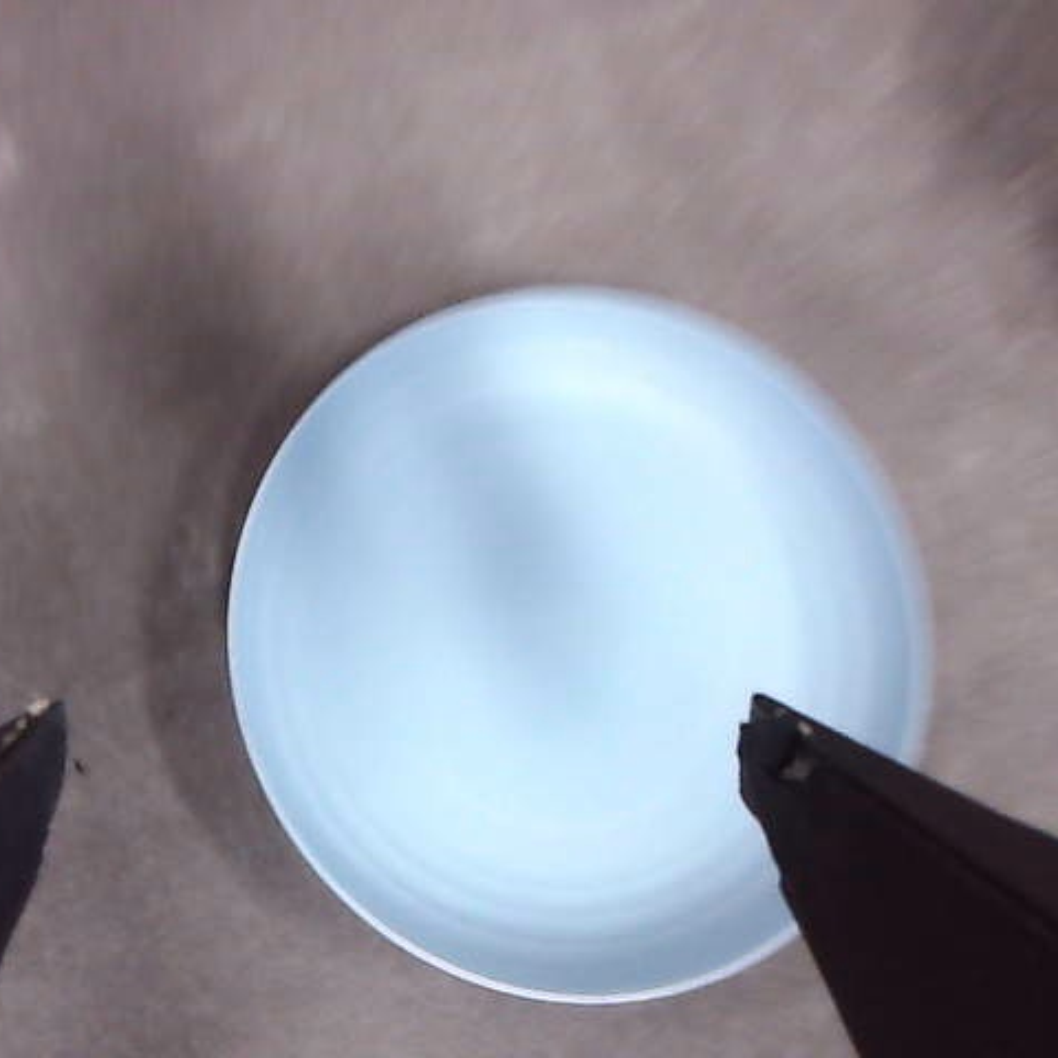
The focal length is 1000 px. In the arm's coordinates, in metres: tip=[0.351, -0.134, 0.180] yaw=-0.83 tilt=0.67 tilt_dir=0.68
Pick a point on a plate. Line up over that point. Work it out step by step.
Plate: pixel (578, 638)
Spot straight below the gripper: (381, 799)
Gap right in the picture ~ 0.062 m
Gap up in the picture ~ 0.048 m
Picture right, in the arm's axes = (cos(yaw), sin(yaw)) = (cos(-0.83), sin(-0.83)) = (0.675, -0.738)
Picture up, in the arm's axes = (-sin(yaw), cos(yaw)) = (0.738, 0.675)
Move = gap right * picture right + gap up * picture up = 0.062 * (0.675, -0.738) + 0.048 * (0.738, 0.675) = (0.077, -0.013) m
New position = tip + move = (0.351, -0.134) + (0.077, -0.013) = (0.428, -0.147) m
Distance to move = sqrt(0.077**2 + (-0.013)**2) = 0.078 m
Already lined up (within 0.02 m)? 0.078 >= 0.02, so no
